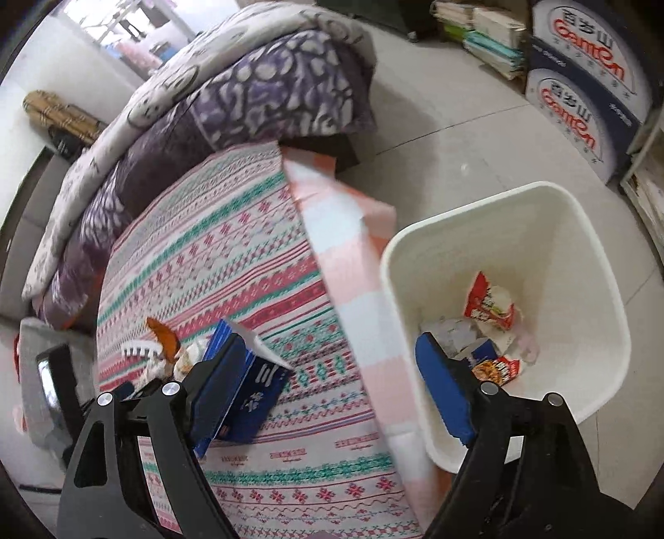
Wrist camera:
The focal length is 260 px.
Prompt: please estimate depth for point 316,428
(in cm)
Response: About 20 cm from the camera.

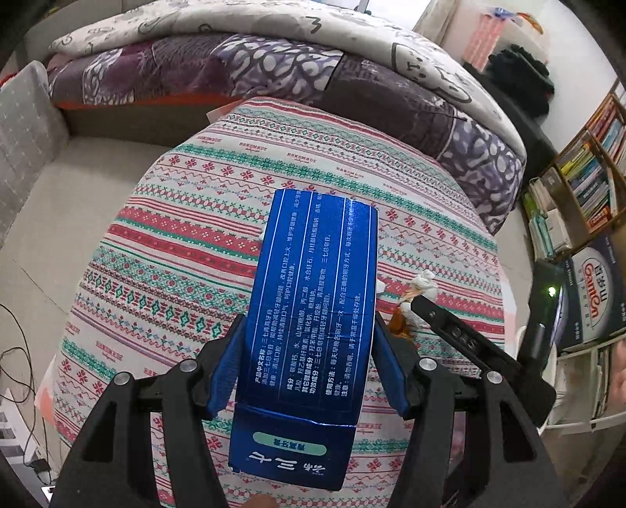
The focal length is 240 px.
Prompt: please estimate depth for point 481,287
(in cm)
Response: About 31 cm from the camera.

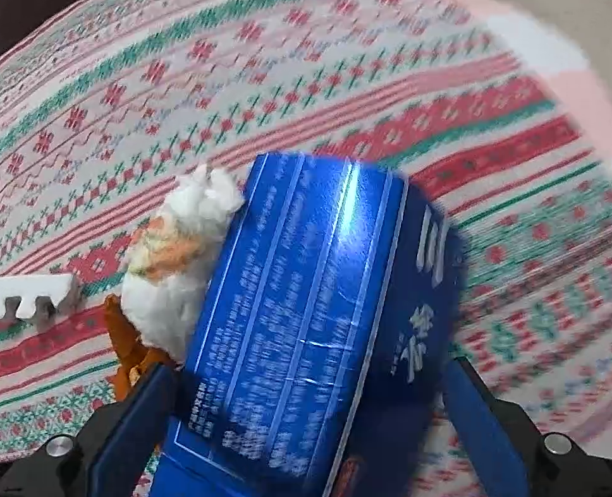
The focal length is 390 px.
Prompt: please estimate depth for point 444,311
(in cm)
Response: About 13 cm from the camera.

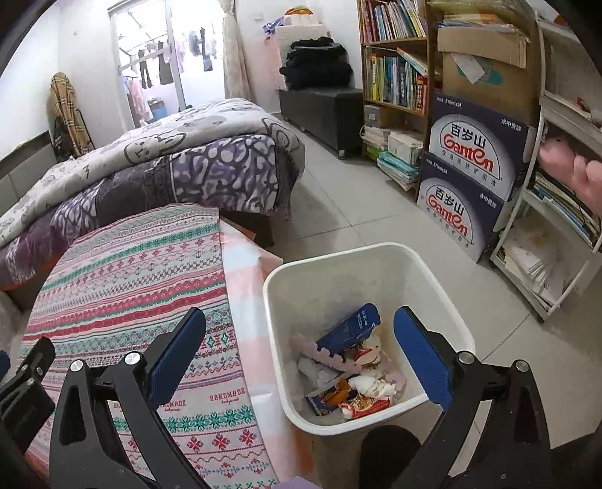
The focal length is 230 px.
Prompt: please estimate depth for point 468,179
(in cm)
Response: About 57 cm from the camera.

